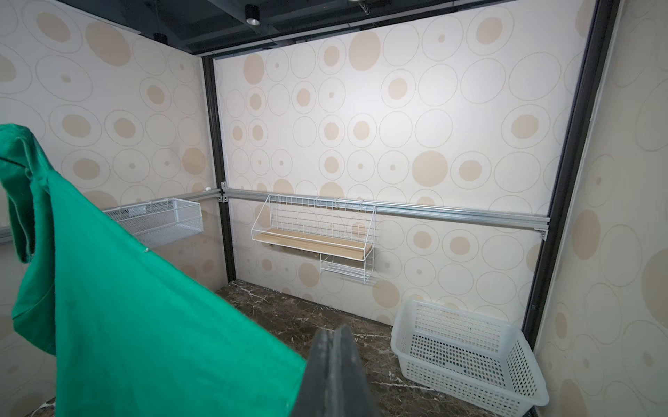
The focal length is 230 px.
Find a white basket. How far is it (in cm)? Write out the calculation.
Pixel: (462, 352)
Opposite edges: (457, 397), (488, 317)
Size in pixels = sqrt((488 - 457)**2 + (397 - 317)**2) = 86 px
Physical size ~ 26.1 cm
Depth = focal length * physical size / size in pixels = 230 * 26.1 / 86 = 69.8 cm
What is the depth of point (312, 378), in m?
0.068
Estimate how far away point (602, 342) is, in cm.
44.0
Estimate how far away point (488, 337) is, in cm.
74.4
